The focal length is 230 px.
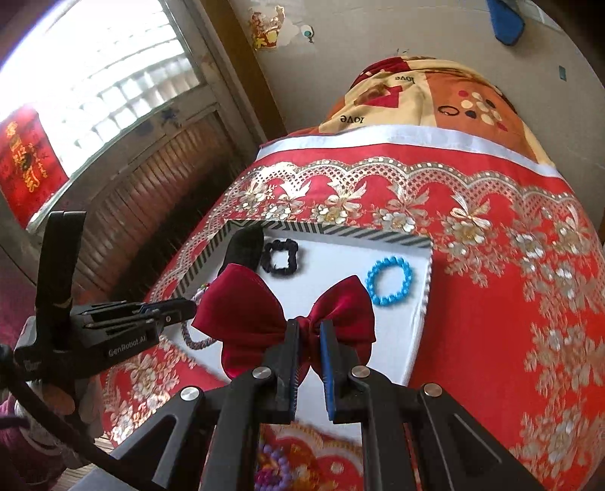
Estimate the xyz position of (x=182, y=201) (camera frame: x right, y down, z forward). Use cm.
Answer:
(-34.4, -19.0, 57.4)

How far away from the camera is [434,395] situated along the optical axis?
6.2 cm

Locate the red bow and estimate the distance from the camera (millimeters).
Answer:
(265, 302), 132 millimeters

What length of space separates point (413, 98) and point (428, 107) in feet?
0.134

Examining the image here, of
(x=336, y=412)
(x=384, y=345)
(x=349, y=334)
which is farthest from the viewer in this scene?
(x=384, y=345)

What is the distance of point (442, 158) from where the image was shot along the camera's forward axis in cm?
32.0

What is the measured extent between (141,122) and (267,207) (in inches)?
16.30

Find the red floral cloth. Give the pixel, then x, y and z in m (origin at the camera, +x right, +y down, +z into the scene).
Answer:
(492,302), at (0.214, 0.039, 0.201)

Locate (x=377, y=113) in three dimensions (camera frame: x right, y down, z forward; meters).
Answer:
(0.156, -0.333, 0.403)

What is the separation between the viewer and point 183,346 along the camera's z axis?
0.290m

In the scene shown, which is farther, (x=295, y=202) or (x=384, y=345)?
(x=295, y=202)

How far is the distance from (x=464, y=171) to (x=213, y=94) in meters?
0.709

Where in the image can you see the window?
(95, 76)

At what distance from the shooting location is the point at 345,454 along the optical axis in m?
0.162

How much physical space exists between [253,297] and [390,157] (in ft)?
1.185

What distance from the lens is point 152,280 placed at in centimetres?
53.2

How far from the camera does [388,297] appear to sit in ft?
0.804

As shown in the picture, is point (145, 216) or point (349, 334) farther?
point (145, 216)

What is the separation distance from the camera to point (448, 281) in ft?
0.785

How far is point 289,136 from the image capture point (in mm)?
495
